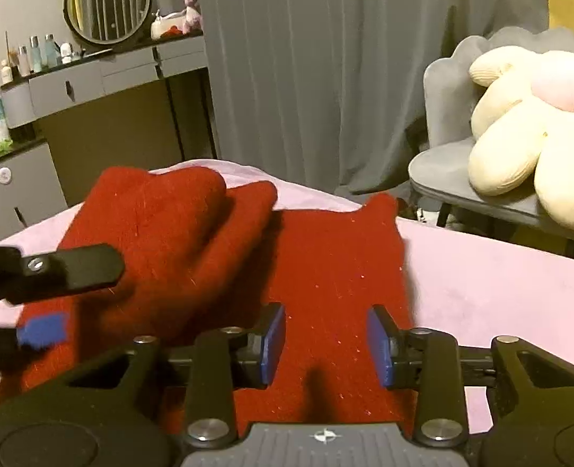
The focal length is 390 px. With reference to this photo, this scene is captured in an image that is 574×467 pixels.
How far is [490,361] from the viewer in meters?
0.08

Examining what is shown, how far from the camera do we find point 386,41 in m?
0.96

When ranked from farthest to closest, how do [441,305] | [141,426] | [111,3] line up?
[111,3] > [441,305] > [141,426]

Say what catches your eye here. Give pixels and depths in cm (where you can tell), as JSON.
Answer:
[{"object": "pink bed", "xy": [557, 317], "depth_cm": 24.3}, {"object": "fuzzy red knit garment", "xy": [235, 264]}]

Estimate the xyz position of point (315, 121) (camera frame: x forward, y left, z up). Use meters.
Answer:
(1.288, -0.091, 0.373)

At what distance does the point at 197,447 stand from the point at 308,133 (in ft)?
4.36

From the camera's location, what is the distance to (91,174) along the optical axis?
68.37 inches

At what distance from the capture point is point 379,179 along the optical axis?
3.841ft

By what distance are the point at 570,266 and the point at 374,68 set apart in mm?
896

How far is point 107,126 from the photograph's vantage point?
1.72 meters

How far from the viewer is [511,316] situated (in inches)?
10.14

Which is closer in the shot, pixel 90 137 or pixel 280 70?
pixel 280 70

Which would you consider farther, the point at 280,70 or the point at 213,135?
the point at 213,135

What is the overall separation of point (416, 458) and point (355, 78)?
3.830 ft

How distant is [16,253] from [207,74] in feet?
5.79

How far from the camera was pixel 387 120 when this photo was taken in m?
1.07

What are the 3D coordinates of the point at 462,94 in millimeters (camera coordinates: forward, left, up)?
(784, -390, 311)

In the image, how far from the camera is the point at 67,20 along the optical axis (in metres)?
1.39
